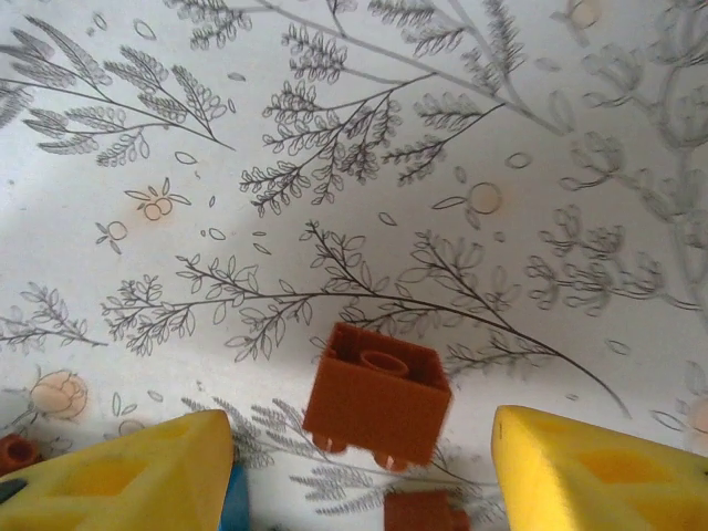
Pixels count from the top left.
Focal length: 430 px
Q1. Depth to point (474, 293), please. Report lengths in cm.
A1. Point (474, 293) sits about 12.5 centimeters away.

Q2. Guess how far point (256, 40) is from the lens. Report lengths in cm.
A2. The depth is 12.0 centimeters.

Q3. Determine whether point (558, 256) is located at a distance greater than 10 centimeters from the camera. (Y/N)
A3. Y

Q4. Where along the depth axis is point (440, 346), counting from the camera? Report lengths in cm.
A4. Maybe 12.8 centimeters.

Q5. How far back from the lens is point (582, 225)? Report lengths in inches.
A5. It's about 4.8 inches away.

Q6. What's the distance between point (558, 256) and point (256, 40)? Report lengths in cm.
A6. 10.5 centimeters or so.

